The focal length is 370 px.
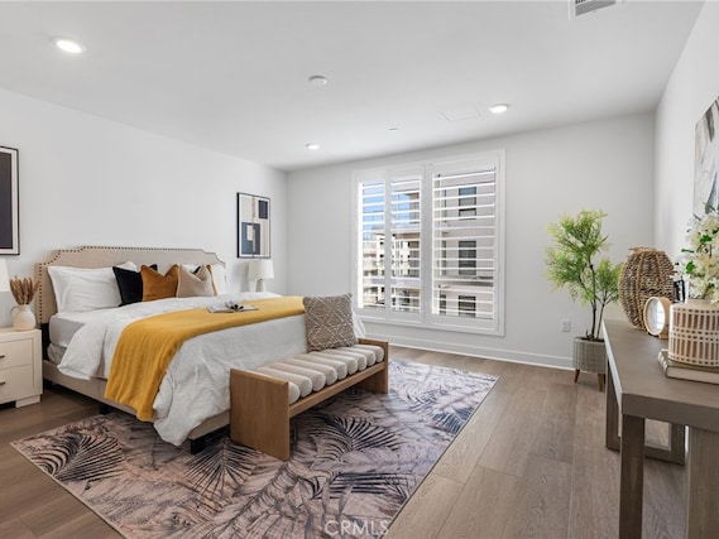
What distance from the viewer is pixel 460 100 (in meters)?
3.22

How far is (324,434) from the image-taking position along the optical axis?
2.40m

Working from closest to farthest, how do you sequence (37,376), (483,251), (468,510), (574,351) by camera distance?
(468,510) → (37,376) → (574,351) → (483,251)

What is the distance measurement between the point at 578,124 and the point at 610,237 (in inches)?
46.6

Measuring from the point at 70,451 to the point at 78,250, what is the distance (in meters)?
1.92

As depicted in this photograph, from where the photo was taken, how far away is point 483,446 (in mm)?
2318

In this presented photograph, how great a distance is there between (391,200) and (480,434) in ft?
10.4

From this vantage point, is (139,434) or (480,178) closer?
(139,434)

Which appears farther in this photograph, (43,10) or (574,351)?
(574,351)

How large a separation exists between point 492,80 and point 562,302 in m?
2.34

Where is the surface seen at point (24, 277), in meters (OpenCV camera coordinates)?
(-2.81, 0.06, 3.02)

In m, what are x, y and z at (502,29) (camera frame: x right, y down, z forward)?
(0.84, -1.41, 2.24)

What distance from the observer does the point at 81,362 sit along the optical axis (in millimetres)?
2482

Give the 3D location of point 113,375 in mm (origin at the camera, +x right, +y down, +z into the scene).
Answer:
(-1570, 675, 2316)

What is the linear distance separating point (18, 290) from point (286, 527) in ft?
9.12

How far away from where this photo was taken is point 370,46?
237 cm

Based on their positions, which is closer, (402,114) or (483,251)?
(402,114)

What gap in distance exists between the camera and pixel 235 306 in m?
2.87

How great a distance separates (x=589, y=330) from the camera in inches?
149

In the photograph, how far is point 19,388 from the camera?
2691 millimetres

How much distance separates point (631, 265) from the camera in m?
2.16

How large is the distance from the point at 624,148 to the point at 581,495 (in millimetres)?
3215

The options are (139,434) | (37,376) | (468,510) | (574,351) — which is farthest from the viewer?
(574,351)
